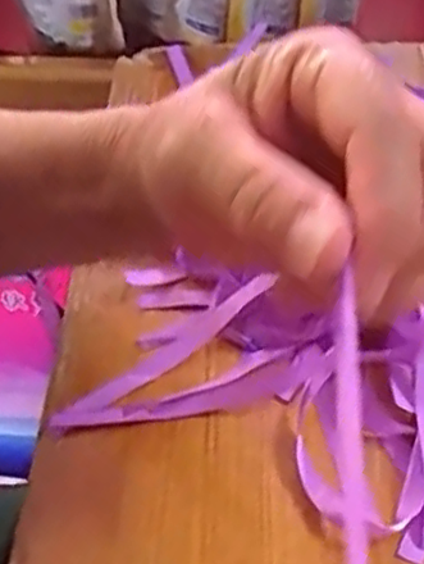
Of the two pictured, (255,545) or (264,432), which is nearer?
(255,545)

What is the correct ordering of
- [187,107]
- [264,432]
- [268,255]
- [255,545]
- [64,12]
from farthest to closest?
1. [64,12]
2. [264,432]
3. [255,545]
4. [187,107]
5. [268,255]

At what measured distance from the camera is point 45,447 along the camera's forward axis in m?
0.34

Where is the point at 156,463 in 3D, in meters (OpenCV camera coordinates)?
(-0.022, 0.074, 0.336)

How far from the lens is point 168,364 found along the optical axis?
36.8 cm

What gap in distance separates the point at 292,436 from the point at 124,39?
412 millimetres

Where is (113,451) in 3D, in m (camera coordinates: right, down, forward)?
(-0.040, 0.070, 0.340)

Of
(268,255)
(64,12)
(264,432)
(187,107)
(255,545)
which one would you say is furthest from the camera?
(64,12)

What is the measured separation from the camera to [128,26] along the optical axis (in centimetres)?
64.7

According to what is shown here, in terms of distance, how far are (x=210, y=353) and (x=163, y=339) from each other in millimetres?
24

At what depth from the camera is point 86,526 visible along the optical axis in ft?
1.04

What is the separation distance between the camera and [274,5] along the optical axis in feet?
1.98

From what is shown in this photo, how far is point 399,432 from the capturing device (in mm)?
328

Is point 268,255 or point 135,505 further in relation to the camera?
point 135,505

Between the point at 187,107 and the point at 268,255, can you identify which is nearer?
the point at 268,255

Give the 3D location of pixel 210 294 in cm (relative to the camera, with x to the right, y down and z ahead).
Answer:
(0.0, 0.6, 38.6)

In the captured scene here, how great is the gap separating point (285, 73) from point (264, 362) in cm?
16.0

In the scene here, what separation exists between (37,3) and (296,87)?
1.452 ft

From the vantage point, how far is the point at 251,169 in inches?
8.23

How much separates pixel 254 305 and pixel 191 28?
0.32 metres

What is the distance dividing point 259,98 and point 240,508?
0.536ft

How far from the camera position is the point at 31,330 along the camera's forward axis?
830 mm

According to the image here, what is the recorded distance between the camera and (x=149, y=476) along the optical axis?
331 mm
